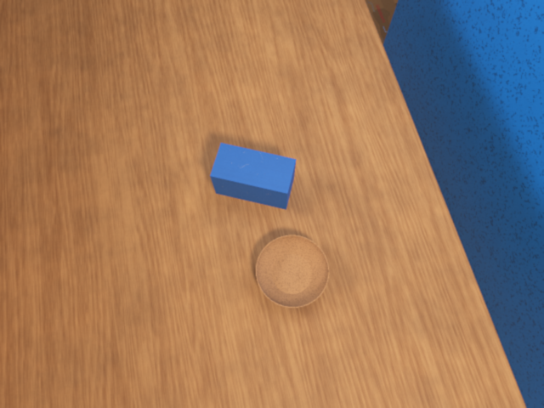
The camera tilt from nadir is 21°.
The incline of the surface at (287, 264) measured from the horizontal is 0°.
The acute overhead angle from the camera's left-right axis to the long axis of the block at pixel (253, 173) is 14°.
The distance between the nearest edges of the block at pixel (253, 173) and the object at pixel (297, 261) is 0.048 meters.
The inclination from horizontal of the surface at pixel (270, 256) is 42°.
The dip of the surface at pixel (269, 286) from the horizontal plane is 42°.
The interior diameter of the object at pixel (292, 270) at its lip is 0.099 meters.
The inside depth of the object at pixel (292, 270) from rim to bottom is 0.023 meters.
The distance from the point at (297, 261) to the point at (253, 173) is 0.141 meters.
